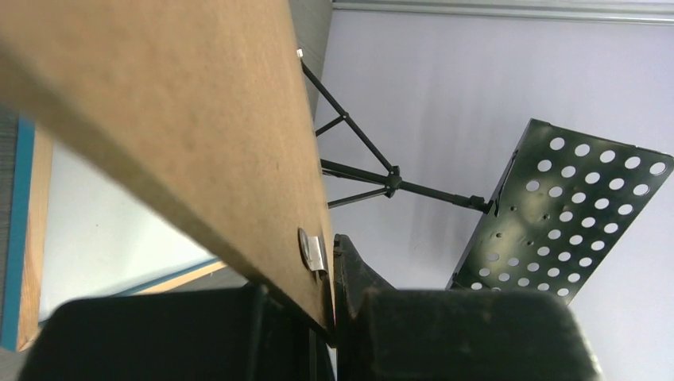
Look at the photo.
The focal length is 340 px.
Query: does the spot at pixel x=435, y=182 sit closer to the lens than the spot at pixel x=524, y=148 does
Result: No.
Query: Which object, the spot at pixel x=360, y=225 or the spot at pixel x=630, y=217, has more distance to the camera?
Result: spot at pixel x=360, y=225
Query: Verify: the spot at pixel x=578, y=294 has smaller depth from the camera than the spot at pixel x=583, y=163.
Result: No.
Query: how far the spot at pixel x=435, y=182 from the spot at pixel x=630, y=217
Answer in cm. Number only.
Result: 39.0
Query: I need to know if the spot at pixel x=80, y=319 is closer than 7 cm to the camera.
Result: Yes.
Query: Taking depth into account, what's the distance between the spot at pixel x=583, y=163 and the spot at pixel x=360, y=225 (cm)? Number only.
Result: 52.0
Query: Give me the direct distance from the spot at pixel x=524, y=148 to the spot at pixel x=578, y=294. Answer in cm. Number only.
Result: 45.0
